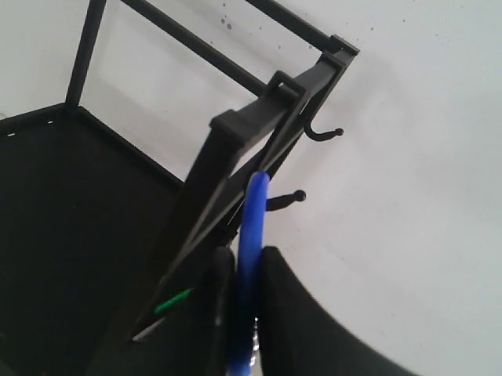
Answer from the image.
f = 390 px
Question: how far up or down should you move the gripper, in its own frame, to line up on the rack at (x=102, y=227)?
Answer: down: 8.8 cm

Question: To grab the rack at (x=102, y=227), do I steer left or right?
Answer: left

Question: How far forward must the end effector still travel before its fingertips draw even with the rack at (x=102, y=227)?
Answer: roughly 19.5 cm

